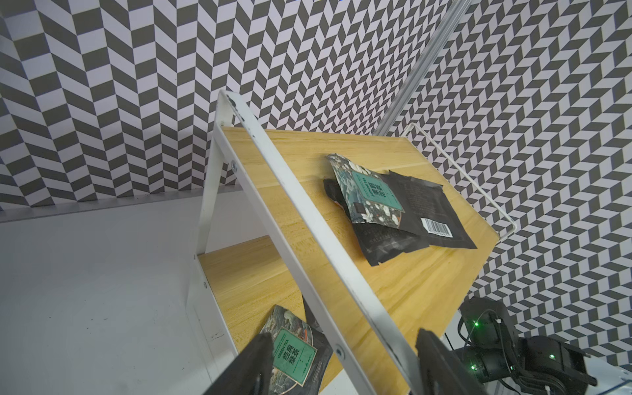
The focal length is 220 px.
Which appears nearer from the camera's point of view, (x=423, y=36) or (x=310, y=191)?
(x=310, y=191)

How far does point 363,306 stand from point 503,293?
77.9 cm

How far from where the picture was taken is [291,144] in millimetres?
190

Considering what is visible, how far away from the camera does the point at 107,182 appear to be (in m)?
0.395

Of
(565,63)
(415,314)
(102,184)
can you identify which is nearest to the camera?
(415,314)

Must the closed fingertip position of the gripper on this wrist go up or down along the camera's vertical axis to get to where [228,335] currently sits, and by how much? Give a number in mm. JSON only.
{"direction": "down", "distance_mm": 77}

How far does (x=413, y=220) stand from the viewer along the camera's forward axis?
0.678 feet

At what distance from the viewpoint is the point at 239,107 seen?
14.4 centimetres

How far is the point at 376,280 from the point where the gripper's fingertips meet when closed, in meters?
0.070

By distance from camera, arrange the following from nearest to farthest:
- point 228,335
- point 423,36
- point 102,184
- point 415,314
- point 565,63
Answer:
point 415,314 < point 228,335 < point 102,184 < point 565,63 < point 423,36

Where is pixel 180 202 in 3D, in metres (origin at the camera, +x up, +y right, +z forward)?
(0.005, -0.316, 0.470)

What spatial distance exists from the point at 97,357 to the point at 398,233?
15.91 inches

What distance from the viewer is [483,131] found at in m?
0.615

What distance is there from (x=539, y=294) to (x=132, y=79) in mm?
982

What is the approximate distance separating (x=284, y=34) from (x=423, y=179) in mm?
343

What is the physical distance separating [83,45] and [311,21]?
13.06 inches

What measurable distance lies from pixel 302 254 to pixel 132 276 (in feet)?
1.265

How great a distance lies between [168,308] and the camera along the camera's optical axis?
346mm

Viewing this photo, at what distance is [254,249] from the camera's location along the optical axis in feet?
0.984

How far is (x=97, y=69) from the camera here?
0.954 ft

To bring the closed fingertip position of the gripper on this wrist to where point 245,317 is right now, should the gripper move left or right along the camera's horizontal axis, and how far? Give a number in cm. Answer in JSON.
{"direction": "left", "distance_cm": 9.3}

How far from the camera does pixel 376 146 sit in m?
0.284

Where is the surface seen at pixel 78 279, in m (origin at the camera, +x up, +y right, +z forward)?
(-0.100, -0.364, 0.320)

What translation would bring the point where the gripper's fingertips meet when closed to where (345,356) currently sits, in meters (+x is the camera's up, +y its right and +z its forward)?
(-0.015, 0.008, 0.006)

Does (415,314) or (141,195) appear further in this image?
(141,195)

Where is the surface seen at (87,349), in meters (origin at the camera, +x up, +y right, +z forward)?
(-0.173, -0.312, 0.284)

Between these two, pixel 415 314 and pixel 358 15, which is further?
pixel 358 15
